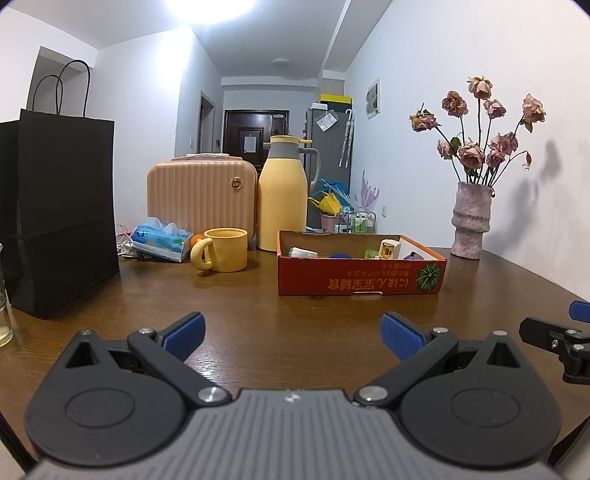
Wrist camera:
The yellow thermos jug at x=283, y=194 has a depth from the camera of 70.8cm.
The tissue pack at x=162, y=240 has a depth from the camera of 58.7cm.
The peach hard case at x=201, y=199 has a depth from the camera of 68.8cm.
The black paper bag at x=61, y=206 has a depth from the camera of 33.2cm.
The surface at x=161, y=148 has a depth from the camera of 258.9cm.
